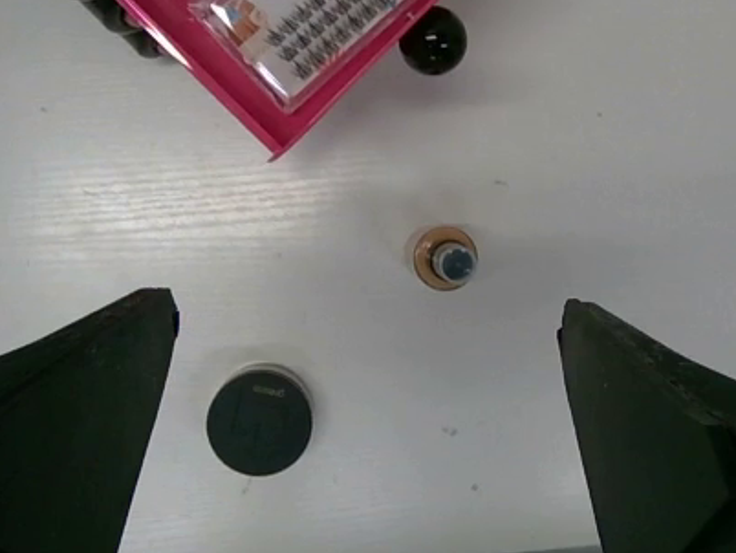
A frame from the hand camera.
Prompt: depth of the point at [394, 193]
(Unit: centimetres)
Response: 44.8

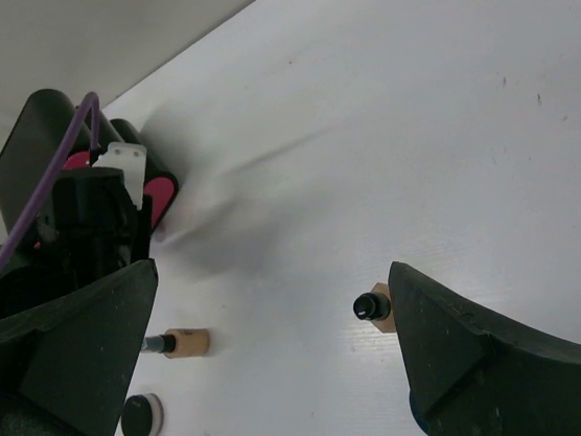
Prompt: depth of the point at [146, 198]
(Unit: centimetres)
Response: 49.5

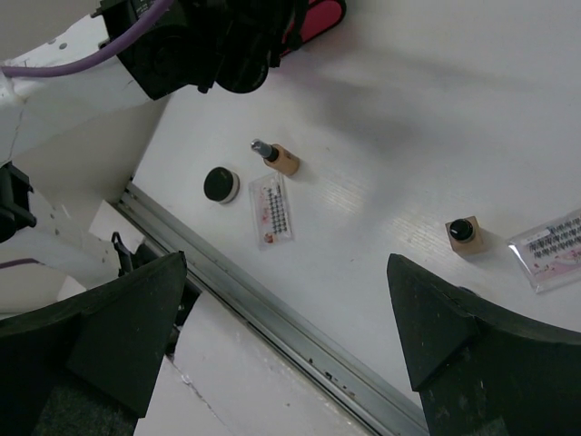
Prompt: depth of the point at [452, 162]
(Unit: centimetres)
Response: 45.8

